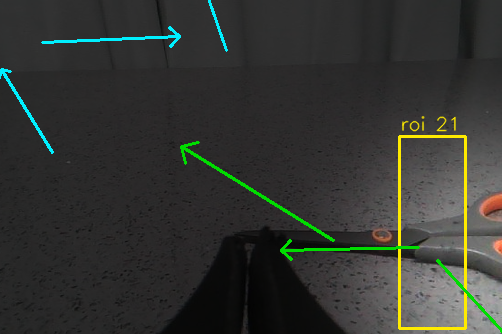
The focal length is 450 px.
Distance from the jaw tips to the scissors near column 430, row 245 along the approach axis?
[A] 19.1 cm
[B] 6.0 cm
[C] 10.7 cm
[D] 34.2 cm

[C]

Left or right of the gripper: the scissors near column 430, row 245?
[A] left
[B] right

[B]

